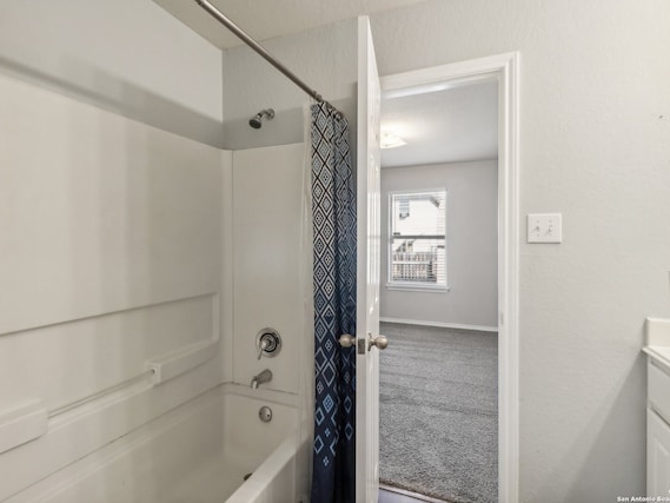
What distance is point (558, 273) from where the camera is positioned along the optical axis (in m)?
1.36

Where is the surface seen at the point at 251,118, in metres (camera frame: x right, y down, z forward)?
(-0.49, -0.79, 1.94)

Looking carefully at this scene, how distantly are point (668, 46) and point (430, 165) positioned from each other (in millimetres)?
3716

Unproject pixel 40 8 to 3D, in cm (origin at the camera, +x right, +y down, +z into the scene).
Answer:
(-107, -89, 121)

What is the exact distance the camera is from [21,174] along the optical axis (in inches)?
40.5

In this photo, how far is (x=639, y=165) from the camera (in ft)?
4.13

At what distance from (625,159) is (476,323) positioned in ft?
12.8

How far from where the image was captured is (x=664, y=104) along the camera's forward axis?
123cm

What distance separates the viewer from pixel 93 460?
1.21 metres

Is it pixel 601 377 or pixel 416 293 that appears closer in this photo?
pixel 601 377

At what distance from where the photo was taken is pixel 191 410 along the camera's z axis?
5.30 ft

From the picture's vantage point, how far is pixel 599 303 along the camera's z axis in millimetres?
1309

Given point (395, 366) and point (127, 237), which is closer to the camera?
point (127, 237)

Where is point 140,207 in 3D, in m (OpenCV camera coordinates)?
(-0.81, -0.18, 1.39)

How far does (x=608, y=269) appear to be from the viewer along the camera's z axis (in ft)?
4.26

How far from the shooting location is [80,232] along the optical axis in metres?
1.19

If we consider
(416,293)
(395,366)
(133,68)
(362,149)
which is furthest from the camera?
(416,293)

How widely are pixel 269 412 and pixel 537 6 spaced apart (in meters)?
2.25

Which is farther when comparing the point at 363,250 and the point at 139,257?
the point at 139,257

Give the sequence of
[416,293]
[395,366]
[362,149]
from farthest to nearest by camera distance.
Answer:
[416,293] > [395,366] > [362,149]

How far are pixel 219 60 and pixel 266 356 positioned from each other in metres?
1.78

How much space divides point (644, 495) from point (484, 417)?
117cm

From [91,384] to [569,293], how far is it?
1907 millimetres
